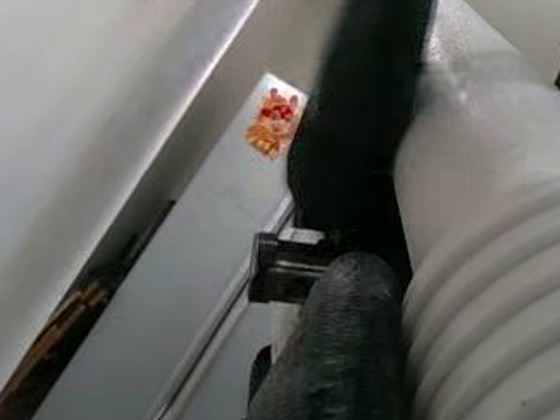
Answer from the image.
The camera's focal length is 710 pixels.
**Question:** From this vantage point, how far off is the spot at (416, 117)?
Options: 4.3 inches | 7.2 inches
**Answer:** 4.3 inches

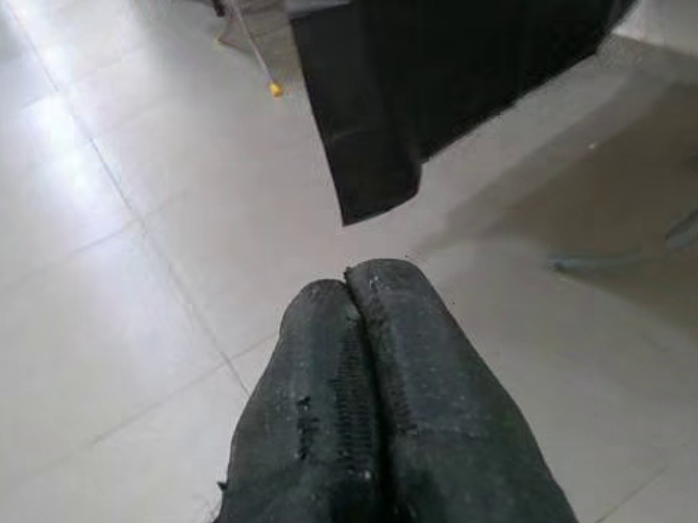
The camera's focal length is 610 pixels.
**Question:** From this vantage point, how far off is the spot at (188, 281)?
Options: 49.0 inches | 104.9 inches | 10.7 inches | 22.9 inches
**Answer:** 49.0 inches

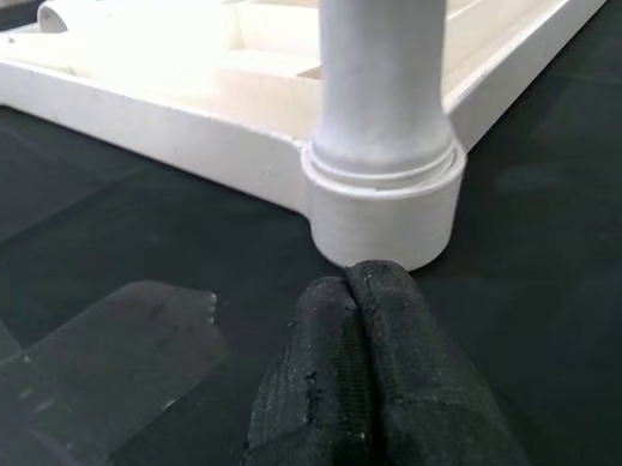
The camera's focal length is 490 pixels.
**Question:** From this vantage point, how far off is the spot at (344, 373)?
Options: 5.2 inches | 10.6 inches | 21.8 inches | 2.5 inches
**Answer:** 2.5 inches

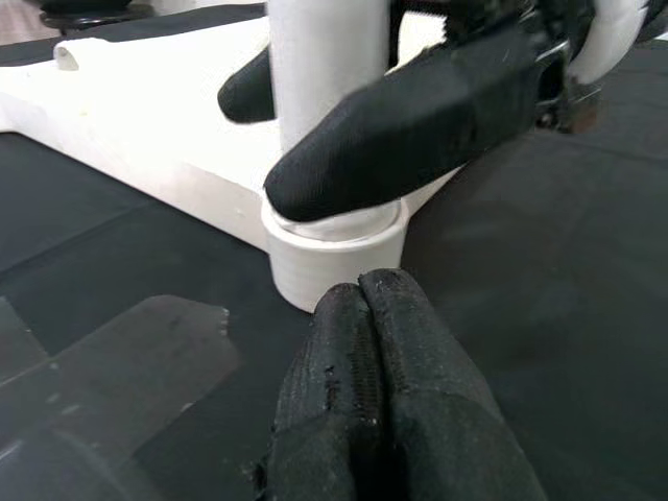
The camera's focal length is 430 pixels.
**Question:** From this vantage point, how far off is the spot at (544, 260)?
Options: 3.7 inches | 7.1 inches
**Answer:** 7.1 inches

